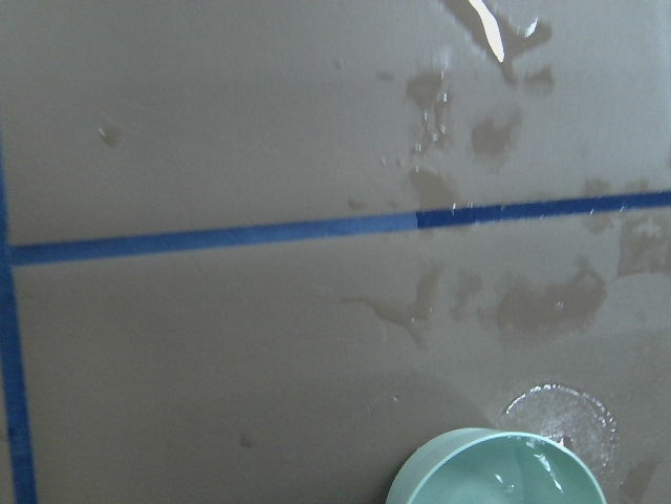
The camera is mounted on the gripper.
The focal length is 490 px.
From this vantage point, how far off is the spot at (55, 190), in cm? It's about 23.4 cm away.
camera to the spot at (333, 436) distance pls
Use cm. Somewhere near 25.9 cm.
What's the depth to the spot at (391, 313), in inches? Roughly 10.6 in.
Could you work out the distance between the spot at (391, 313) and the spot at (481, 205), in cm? My estimate is 8.2 cm.
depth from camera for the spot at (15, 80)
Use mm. Approximately 231 mm.
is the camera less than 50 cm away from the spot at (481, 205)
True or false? true
